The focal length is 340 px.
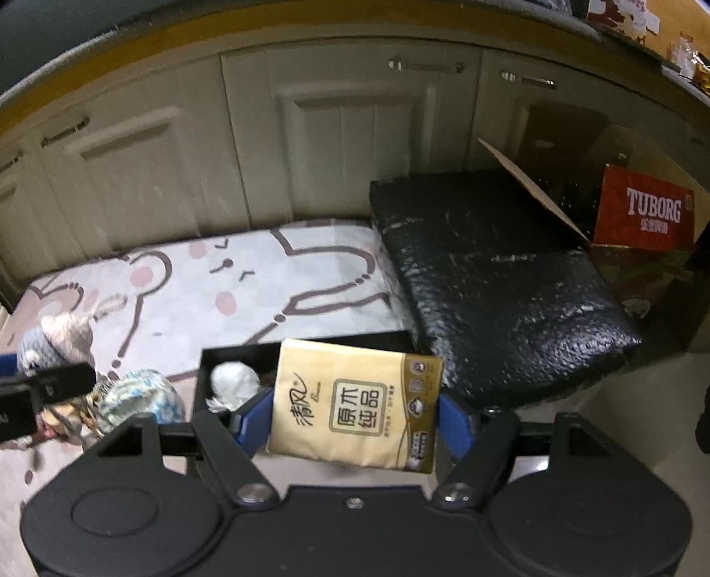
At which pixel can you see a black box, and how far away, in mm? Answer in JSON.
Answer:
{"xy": [240, 354], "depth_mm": 304}

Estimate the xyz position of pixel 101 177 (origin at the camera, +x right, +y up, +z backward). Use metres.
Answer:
(-0.404, 0.185, -0.421)

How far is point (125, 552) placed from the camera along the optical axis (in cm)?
3.1

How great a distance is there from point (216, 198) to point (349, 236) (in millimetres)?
219

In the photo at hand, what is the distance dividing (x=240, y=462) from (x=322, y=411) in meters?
0.07

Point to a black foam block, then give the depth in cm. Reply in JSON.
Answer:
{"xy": [498, 284], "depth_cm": 33.4}

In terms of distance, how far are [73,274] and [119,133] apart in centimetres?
29.1

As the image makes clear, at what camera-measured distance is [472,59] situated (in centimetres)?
38.5

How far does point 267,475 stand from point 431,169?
47.7 centimetres

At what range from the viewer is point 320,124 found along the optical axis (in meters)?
0.44

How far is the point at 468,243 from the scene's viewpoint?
379mm

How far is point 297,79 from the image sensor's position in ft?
1.28

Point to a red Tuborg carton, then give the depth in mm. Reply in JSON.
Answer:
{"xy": [646, 215], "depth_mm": 352}

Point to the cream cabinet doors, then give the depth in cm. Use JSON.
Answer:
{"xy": [351, 136], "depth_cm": 46.3}

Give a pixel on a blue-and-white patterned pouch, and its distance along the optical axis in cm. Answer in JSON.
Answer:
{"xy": [141, 397], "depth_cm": 28.7}

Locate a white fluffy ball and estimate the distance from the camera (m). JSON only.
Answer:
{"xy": [233, 384], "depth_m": 0.285}

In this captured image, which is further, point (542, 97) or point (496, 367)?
point (542, 97)

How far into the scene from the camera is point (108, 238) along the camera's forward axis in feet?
1.65

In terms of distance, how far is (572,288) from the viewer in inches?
12.88

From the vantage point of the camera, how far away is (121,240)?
1.684ft

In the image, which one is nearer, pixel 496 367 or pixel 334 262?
pixel 496 367

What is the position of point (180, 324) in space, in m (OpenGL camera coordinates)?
(-0.227, -0.044, -0.405)
